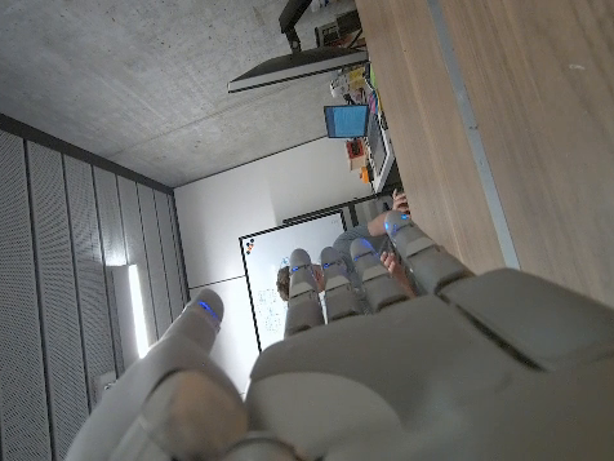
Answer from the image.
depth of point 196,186 2.50 meters
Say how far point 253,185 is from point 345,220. 0.86 meters
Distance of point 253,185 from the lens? 2.44 meters
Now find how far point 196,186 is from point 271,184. 0.70 meters
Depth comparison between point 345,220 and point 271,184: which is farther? point 271,184
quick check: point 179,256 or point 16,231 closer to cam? point 16,231
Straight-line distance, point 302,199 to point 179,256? 1.16 meters
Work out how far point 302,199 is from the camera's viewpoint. 2.37 meters
